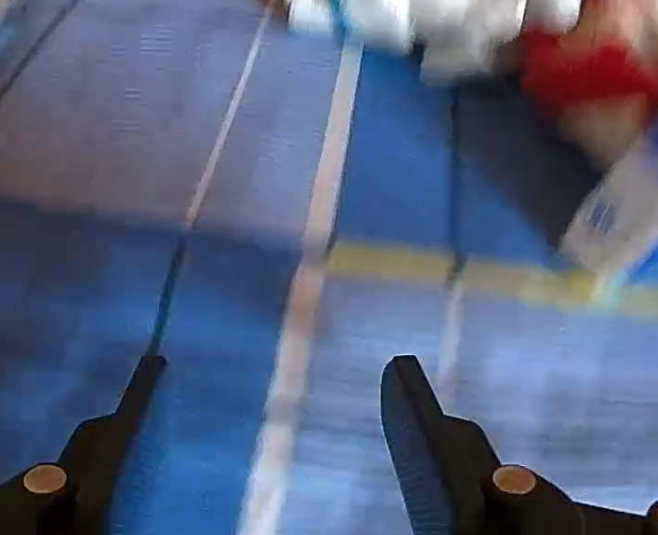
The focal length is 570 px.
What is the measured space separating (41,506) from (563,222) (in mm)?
165

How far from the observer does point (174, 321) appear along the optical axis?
154 mm

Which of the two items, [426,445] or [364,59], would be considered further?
[364,59]

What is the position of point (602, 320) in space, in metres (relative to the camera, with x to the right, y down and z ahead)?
(0.082, 0.017, 0.157)

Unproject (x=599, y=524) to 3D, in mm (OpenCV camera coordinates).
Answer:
(42, 40, 75)

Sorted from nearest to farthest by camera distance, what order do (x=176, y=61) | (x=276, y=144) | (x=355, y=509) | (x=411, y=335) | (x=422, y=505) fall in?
(x=422, y=505)
(x=355, y=509)
(x=411, y=335)
(x=276, y=144)
(x=176, y=61)

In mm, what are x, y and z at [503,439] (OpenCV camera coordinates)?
(46, 45, 139)

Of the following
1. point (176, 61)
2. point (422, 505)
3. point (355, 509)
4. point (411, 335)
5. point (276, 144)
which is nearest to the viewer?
point (422, 505)

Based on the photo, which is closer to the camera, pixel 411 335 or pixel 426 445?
pixel 426 445

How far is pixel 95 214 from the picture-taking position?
171mm

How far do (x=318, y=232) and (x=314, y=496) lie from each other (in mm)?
77

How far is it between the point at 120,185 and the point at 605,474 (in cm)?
17.0

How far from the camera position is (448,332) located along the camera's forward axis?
15.6 cm

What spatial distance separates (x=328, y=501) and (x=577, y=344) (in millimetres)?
82

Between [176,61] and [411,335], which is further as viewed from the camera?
[176,61]

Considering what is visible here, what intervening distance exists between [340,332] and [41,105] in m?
0.144

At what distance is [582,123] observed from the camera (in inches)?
6.64

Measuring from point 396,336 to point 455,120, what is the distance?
0.286ft

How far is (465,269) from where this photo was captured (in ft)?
0.545

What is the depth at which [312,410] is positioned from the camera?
0.143m

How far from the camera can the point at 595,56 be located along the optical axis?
165 mm

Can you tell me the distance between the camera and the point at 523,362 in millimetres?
151

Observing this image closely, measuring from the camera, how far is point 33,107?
19.3cm
